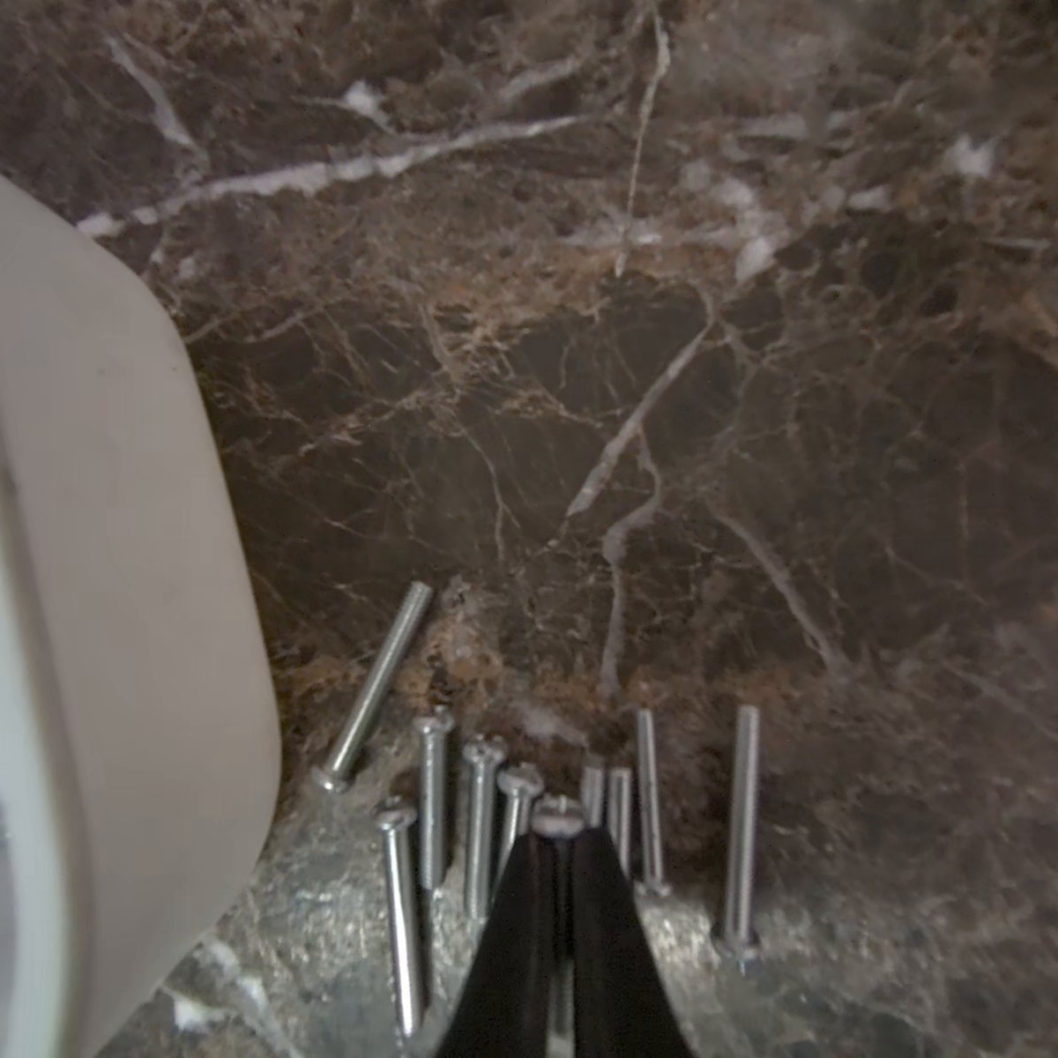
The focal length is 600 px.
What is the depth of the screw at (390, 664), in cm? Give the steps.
True size ≈ 4.3 cm
Opposite edges: (325, 788), (430, 588)
Apparent size = sqrt((430 - 325)^2 + (788 - 588)^2) = 226 px
Depth = focal length * true size / apparent size = 600 * 4.3 / 226 = 11.4 cm
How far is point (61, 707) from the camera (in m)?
0.066
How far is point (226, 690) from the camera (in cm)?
10.3
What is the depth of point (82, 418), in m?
0.083
